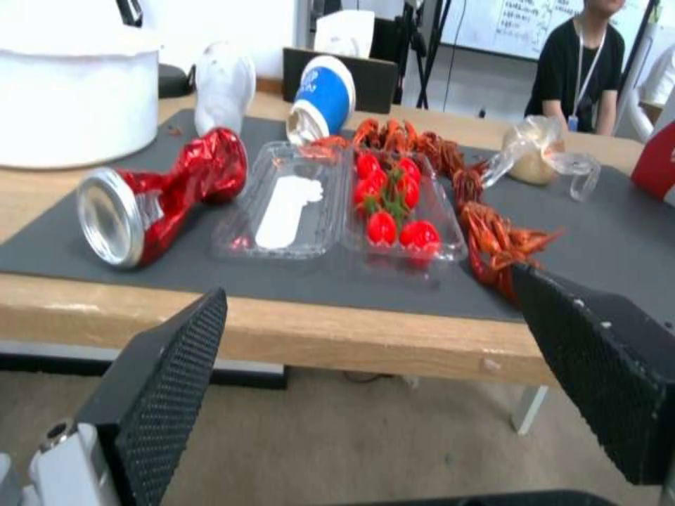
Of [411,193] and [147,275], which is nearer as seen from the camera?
[147,275]

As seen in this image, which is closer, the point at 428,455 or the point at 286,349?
the point at 286,349

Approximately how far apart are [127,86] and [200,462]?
85.5 cm

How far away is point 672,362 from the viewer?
6.7 centimetres

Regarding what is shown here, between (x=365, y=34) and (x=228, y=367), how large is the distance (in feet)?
2.854

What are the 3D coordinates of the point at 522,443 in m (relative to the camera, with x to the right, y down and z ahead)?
(0.621, 0.468, 1.124)

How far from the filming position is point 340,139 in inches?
17.88

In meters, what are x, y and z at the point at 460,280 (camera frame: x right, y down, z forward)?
(0.104, 0.015, 0.287)

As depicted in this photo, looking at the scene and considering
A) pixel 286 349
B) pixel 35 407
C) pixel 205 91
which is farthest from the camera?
pixel 35 407

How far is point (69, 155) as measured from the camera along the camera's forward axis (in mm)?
362

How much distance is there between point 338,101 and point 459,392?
1.032 m

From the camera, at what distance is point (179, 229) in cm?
30.9

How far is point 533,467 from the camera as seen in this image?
106.9 cm

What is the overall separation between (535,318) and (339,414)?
1.091m

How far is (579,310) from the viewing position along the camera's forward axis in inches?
3.29

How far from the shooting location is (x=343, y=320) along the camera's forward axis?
0.818 ft

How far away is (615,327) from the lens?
7.7 cm

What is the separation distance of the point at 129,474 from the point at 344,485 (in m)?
1.012

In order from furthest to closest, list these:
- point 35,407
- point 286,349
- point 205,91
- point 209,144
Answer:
1. point 35,407
2. point 205,91
3. point 209,144
4. point 286,349

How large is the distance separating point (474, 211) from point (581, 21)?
191.7 cm

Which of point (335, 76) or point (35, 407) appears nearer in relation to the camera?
point (335, 76)

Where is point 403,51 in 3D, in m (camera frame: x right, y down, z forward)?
(0.398, -0.912, 2.016)

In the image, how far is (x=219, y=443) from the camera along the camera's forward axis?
1015 mm
